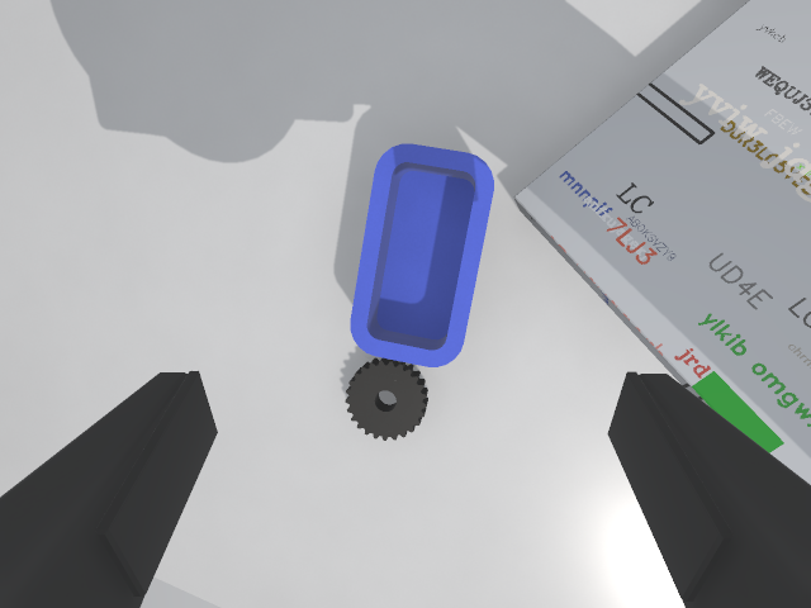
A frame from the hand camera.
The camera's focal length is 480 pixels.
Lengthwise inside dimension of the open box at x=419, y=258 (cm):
6.2 centimeters
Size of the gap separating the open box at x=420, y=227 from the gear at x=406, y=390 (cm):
0.5 centimeters
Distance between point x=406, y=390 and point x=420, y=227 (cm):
6.4 centimeters
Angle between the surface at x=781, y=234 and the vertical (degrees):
65 deg
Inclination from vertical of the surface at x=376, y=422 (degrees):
90 deg
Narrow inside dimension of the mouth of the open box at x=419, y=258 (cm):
2.9 centimeters
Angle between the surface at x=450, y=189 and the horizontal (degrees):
0 deg
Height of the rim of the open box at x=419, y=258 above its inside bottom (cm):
1.9 centimeters
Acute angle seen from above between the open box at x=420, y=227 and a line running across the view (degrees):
80 deg
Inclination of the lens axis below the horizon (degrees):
80 deg
